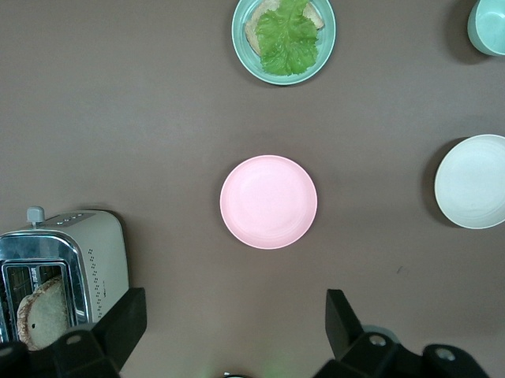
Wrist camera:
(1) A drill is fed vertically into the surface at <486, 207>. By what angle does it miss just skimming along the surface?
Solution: 87 deg
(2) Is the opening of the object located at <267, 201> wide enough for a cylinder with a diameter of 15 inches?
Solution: no
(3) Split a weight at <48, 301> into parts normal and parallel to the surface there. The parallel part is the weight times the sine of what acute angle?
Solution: 69 deg
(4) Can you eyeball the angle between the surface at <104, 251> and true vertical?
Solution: 0 deg
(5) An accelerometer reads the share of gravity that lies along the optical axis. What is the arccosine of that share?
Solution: 9 deg
